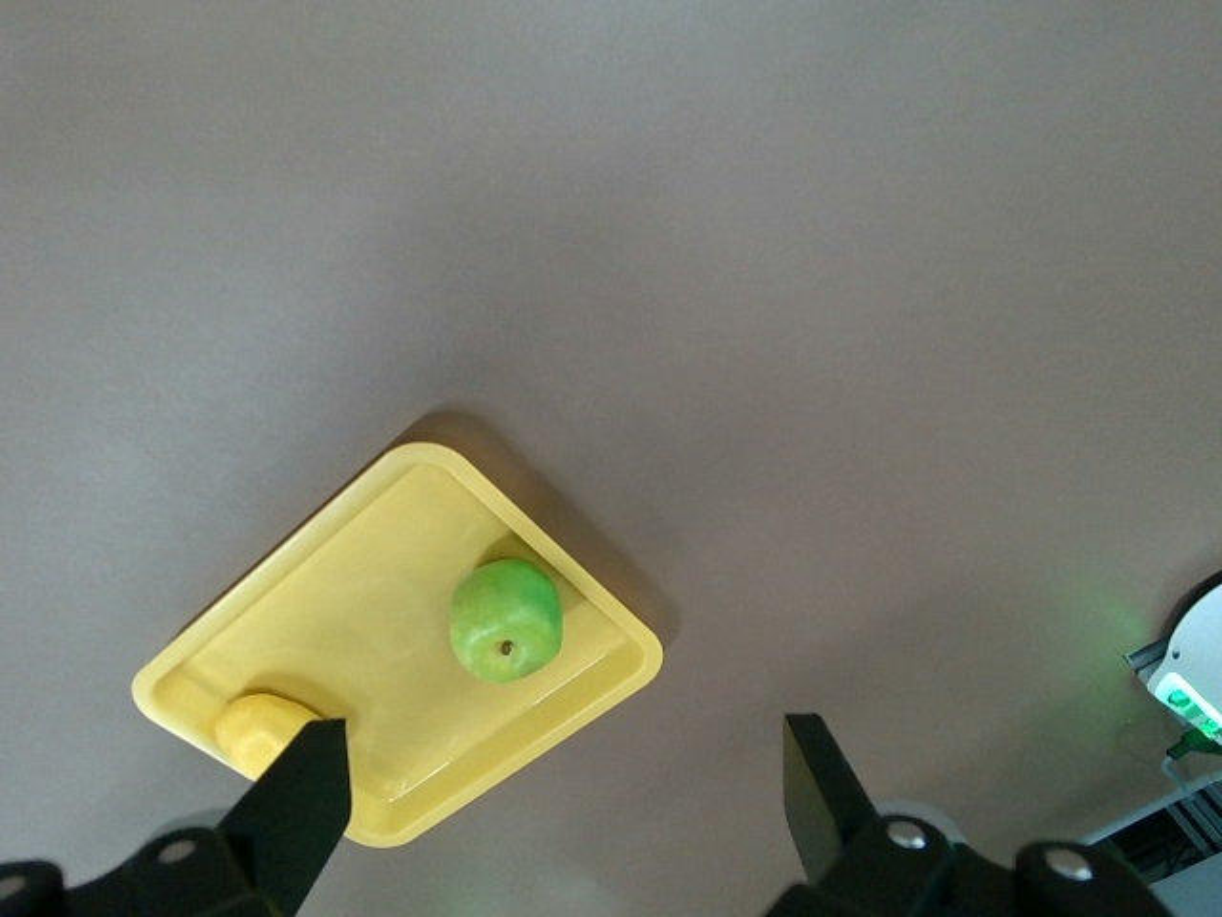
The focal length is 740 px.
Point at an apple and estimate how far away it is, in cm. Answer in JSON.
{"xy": [506, 619], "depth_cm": 48.1}
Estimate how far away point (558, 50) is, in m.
0.395
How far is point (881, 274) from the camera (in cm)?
46.2
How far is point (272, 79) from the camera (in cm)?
39.4
